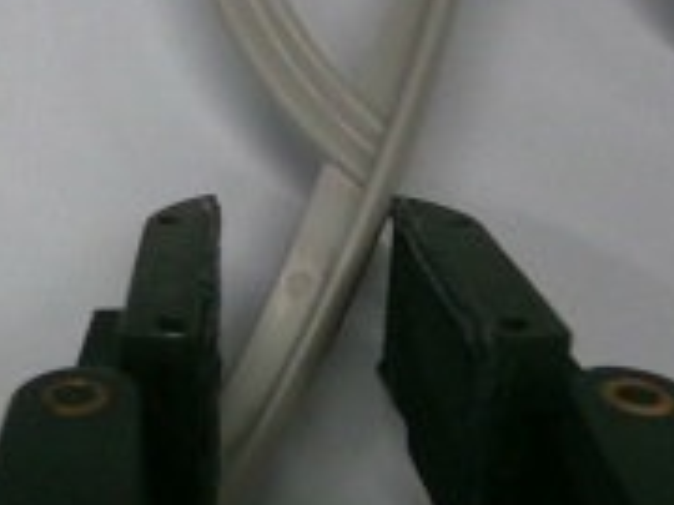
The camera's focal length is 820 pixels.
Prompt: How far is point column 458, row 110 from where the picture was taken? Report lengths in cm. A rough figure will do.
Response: 12 cm

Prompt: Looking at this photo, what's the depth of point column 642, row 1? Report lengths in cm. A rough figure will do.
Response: 13 cm

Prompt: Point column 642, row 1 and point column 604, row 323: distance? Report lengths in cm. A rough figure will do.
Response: 5 cm

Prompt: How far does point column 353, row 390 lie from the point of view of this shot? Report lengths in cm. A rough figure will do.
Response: 10 cm

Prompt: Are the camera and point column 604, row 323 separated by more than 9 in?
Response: Nope

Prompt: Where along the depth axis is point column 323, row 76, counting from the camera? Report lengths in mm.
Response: 97 mm

